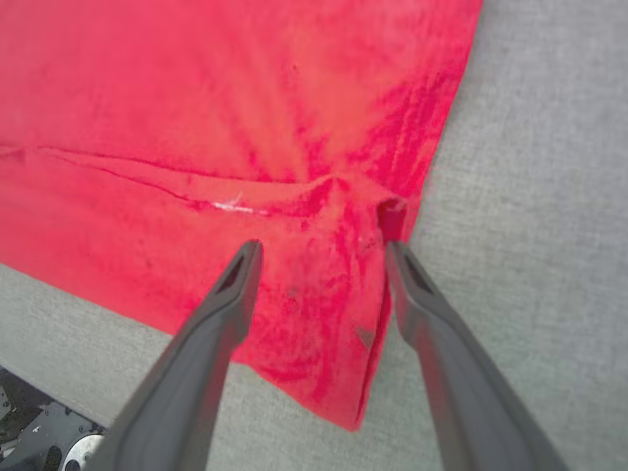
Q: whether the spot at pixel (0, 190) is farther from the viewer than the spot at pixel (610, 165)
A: yes
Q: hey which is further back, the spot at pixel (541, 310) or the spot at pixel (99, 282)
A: spot at pixel (99, 282)
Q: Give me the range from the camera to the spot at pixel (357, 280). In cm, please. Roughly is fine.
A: 14
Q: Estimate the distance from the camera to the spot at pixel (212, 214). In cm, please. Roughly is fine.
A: 15
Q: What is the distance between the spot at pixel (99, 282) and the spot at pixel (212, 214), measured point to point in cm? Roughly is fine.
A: 8
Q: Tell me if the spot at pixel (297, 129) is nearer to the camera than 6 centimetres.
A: no
